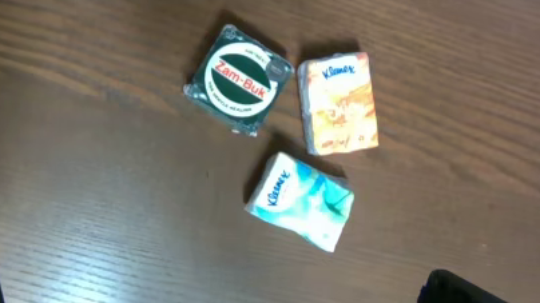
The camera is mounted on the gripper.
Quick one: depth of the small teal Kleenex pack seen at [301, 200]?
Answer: Close to 0.322 m.
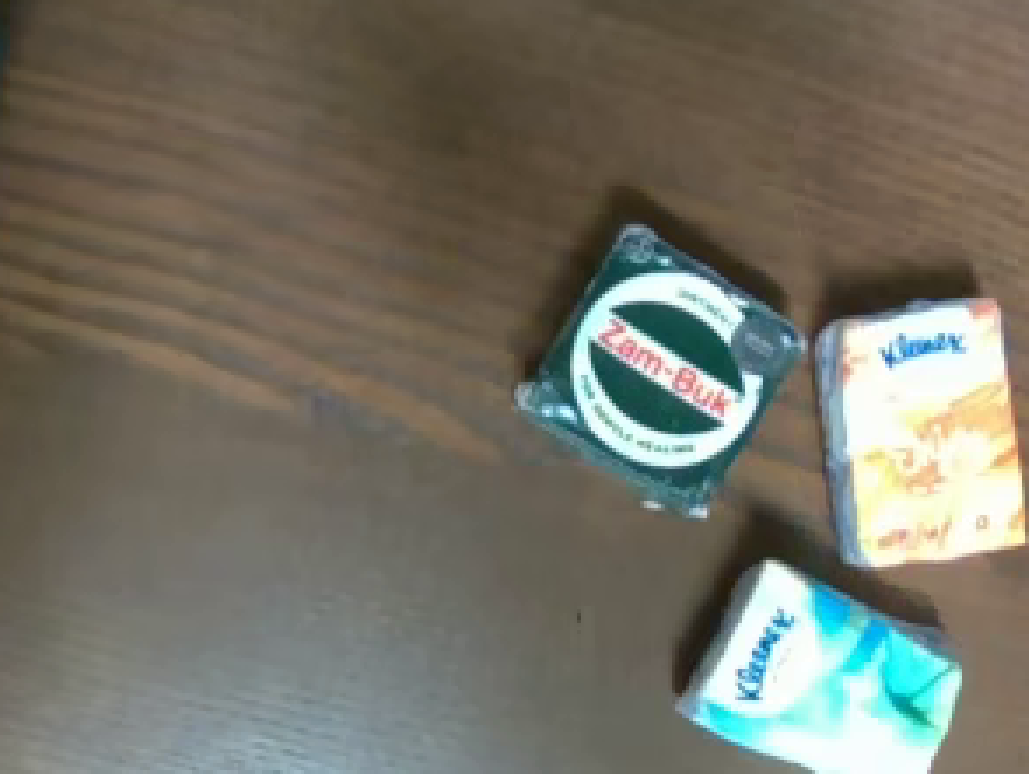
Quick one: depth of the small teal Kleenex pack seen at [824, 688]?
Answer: Close to 0.322 m.
